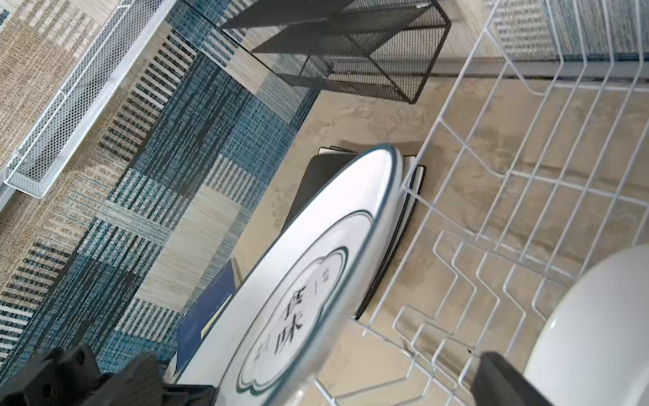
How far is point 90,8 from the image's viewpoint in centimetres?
59.5

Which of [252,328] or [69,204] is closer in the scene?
[252,328]

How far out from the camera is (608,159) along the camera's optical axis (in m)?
0.386

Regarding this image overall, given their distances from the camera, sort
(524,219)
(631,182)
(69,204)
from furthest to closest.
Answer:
(69,204) > (524,219) > (631,182)

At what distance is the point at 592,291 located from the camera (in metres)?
0.208

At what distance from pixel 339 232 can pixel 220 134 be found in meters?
0.630

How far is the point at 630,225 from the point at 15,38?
0.832 m

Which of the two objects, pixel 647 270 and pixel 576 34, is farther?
pixel 576 34

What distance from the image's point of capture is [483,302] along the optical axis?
41.8cm

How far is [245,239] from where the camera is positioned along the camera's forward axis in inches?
30.41

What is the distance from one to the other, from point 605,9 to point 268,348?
44.5 cm

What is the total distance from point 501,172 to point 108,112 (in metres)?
0.647

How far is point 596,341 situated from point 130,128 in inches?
28.45

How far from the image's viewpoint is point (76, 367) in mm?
227

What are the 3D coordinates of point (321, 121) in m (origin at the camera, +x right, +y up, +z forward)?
(-0.007, 0.159, 0.762)

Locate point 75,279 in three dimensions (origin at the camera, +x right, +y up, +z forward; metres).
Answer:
(-0.463, -0.130, 0.699)

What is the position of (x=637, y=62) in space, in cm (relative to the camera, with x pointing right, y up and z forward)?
(35.4, 15.1, 41.7)

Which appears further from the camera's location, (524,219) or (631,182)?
(524,219)

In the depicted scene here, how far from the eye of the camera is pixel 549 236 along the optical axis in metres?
0.398

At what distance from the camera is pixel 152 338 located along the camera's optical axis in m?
0.821

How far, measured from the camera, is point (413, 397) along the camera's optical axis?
430 millimetres

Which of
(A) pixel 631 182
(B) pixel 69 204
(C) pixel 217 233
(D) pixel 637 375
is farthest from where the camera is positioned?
(C) pixel 217 233

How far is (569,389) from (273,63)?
0.749 meters
